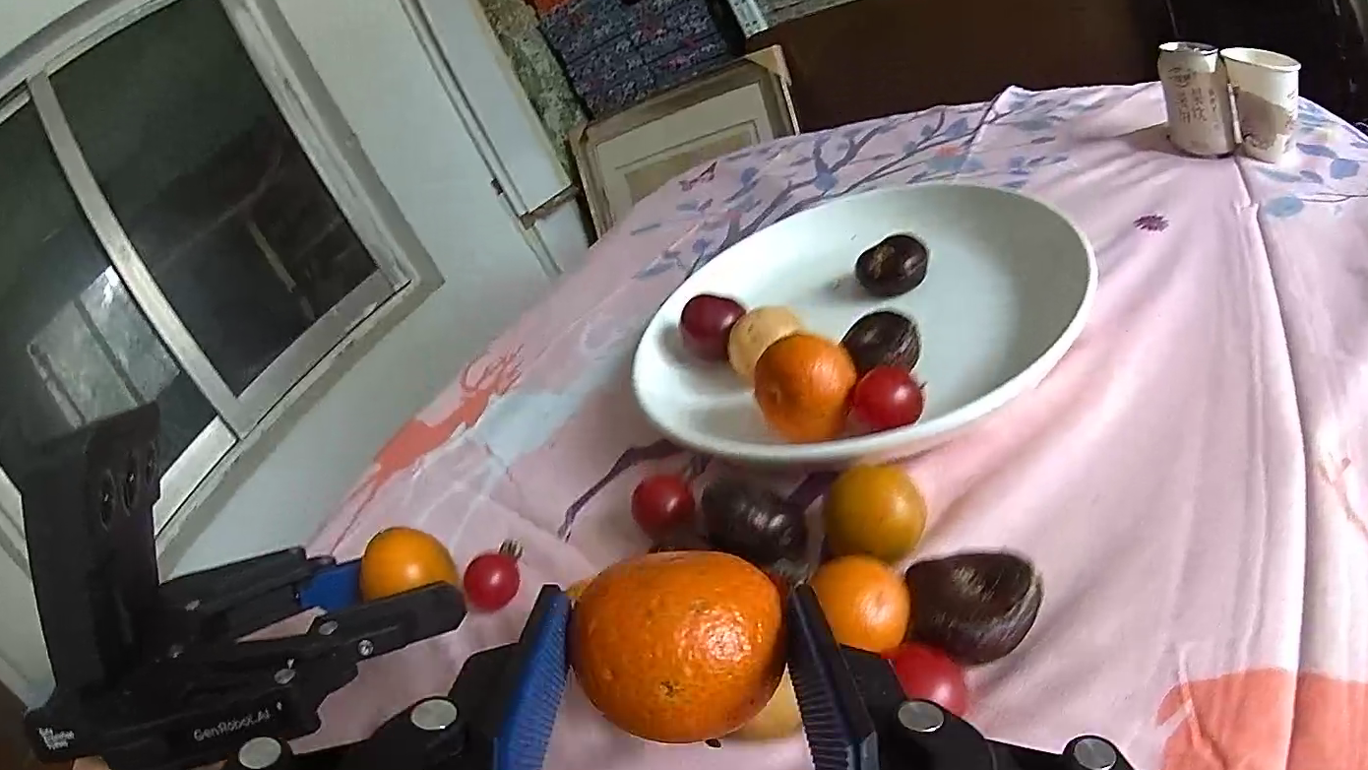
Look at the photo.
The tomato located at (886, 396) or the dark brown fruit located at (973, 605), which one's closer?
It looks like the dark brown fruit is nearer.

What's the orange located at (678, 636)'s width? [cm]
About 4.1 cm across.

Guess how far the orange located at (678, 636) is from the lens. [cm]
Its depth is about 10.2 cm.

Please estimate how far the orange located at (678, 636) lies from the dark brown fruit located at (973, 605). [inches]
Best guess: 4.3 in.

